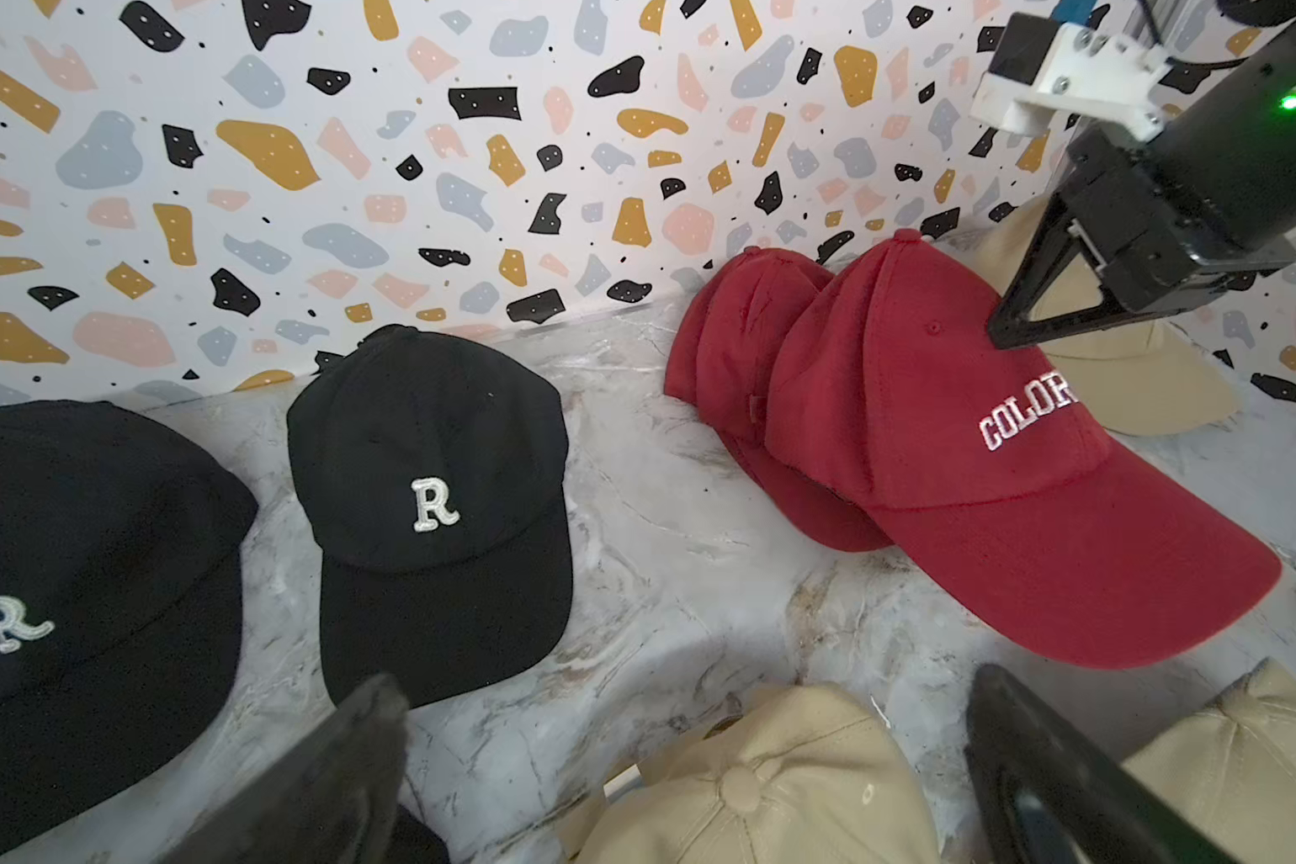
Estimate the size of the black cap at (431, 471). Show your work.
Actual size ≈ 22.0 cm
Opposite edges: (409, 328), (466, 691)
Size in the image = √((466 - 409)² + (691 - 328)²) = 367 px
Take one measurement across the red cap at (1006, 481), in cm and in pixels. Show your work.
Actual size ≈ 11.1 cm
Opposite edges: (924, 569), (1080, 404)
Size in the image = √((1080 - 924)² + (569 - 404)²) = 227 px
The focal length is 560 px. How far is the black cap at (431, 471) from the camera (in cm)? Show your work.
Depth = focal length · actual size / size in the image = 560 · 22.0 / 367 = 33.6 cm
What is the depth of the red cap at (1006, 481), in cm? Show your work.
Depth = focal length · actual size / size in the image = 560 · 11.1 / 227 = 27.4 cm
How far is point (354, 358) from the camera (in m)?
0.390
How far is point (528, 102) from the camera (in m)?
0.449
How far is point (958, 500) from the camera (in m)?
0.288
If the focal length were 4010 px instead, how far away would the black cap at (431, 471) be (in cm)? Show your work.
Depth = focal length · actual size / size in the image = 4010 · 22.0 / 367 = 240.4 cm
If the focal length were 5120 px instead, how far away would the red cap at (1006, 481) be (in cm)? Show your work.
Depth = focal length · actual size / size in the image = 5120 · 11.1 / 227 = 250.4 cm
